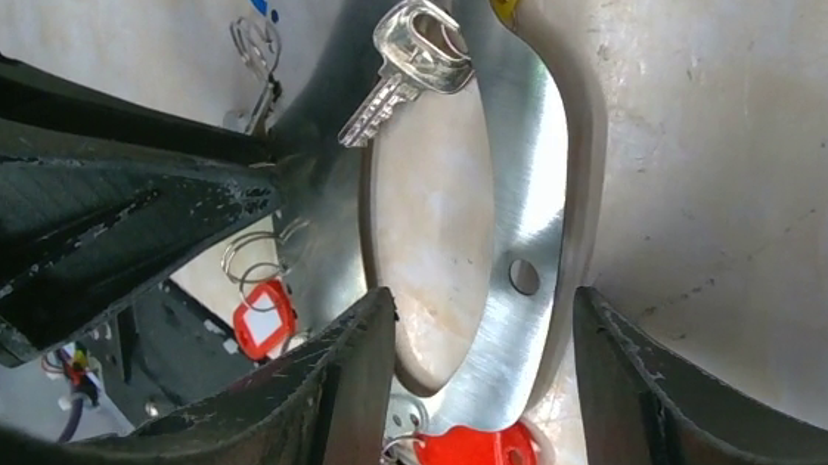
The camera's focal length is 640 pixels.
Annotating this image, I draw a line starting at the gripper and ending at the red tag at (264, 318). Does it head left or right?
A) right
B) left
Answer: B)
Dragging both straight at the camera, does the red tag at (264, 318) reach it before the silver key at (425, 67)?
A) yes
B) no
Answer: B)
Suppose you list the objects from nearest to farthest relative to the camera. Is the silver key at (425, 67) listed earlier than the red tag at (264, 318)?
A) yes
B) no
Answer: A)
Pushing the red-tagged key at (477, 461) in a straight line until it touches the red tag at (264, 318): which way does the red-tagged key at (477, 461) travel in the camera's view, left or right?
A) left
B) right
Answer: A)
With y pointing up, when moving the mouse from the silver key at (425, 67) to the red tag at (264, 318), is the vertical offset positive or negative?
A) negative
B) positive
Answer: A)
